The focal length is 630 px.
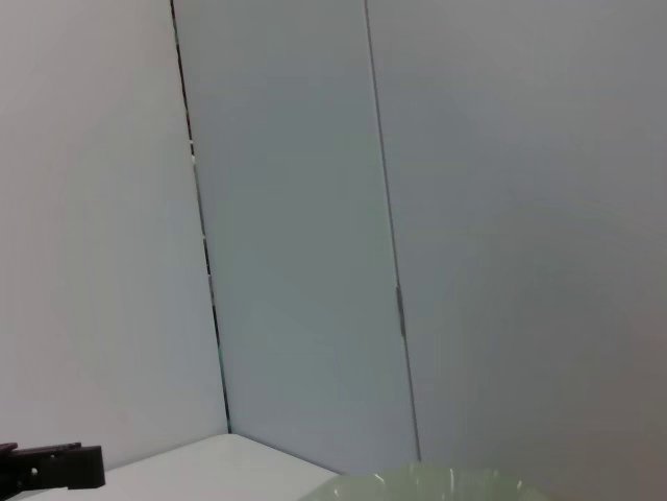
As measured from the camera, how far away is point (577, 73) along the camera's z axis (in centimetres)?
41.9

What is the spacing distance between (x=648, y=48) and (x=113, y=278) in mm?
680

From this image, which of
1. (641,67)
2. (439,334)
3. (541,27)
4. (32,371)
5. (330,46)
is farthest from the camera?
(32,371)

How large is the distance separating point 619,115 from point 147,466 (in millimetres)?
689

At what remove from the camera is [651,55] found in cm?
38.0

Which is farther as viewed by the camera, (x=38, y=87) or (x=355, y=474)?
(x=38, y=87)

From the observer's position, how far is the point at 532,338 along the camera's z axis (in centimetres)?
47.7

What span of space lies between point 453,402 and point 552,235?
0.183 m

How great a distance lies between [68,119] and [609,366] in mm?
693

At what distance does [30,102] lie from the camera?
0.783 meters

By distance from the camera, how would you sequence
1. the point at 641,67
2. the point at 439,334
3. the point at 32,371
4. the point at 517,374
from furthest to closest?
the point at 32,371 → the point at 439,334 → the point at 517,374 → the point at 641,67

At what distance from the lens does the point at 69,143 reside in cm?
80.8

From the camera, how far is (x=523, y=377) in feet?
1.604

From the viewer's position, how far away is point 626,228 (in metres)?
0.408

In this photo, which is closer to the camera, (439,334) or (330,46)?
(439,334)

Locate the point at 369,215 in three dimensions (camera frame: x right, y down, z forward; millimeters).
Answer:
(28, -35, 607)

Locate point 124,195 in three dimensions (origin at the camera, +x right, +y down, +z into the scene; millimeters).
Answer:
(-288, -75, 846)

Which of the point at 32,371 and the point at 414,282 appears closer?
the point at 414,282

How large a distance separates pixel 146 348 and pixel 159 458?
0.145m

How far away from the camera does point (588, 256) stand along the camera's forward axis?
1.416ft

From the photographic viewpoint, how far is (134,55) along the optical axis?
2.820ft

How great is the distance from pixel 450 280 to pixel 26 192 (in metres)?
0.543

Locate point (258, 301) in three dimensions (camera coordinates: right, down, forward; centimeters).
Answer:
(-10.4, 6.3, 80.3)
